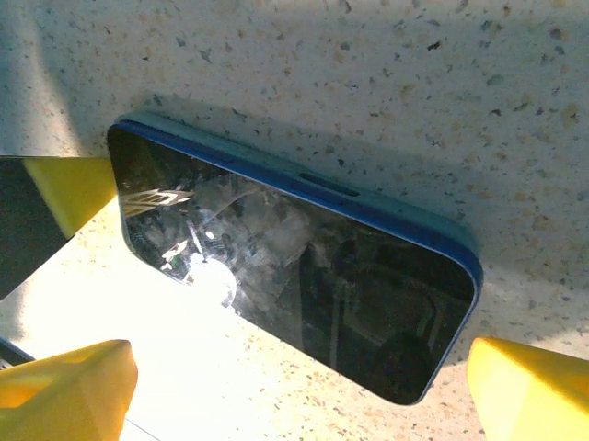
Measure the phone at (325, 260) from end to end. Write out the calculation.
Physical span: about 14.7 cm
Edges: (107, 142), (458, 332)
Span in pixels = sqrt((458 - 107)^2 + (332 - 142)^2) = 399 px
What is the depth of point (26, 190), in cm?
13.7
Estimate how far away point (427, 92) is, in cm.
10.2
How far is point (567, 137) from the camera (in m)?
0.091
